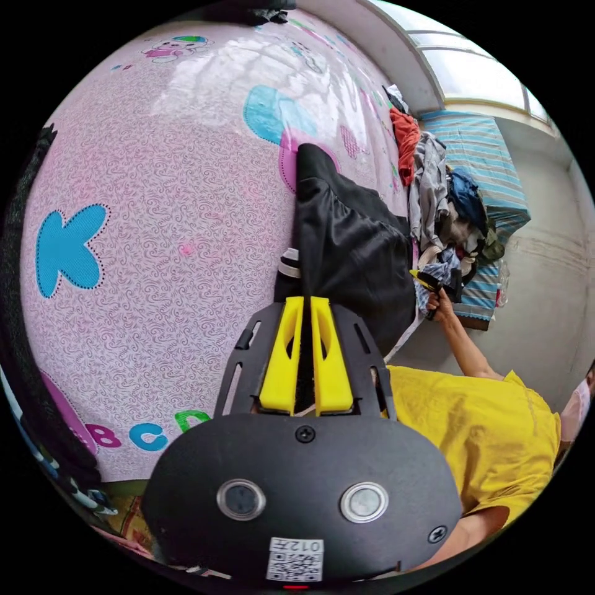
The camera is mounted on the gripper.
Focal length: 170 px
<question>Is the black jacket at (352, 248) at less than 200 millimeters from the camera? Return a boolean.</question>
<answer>false</answer>
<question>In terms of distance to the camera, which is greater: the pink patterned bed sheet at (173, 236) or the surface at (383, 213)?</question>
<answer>the surface at (383, 213)</answer>
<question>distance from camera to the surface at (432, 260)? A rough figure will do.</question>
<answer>946 millimeters</answer>
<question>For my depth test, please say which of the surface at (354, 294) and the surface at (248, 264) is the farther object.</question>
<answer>the surface at (354, 294)</answer>
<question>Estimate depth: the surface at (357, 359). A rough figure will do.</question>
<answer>78 millimeters</answer>
